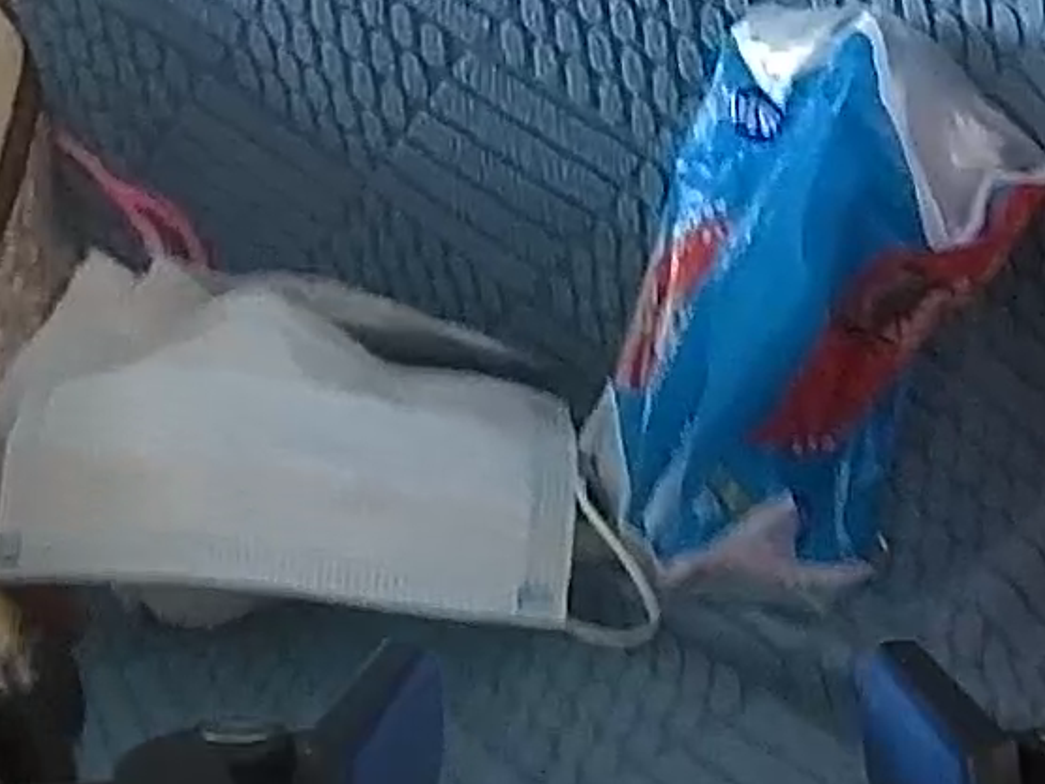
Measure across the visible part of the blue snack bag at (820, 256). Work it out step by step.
Real size ≈ 15.3 cm
Endpoints: (664, 582), (925, 37)
Size in pixels = √((925 − 664)² + (582 − 37)²) = 604 px
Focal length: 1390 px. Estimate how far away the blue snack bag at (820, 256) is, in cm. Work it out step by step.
Depth = focal length × real size / size in pixels = 1390 × 15.3 / 604 = 35.2 cm
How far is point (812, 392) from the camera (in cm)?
35.1
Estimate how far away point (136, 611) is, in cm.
40.5
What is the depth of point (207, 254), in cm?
46.0
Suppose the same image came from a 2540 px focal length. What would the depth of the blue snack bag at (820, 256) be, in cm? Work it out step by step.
Depth = focal length × real size / size in pixels = 2540 × 15.3 / 604 = 64.3 cm
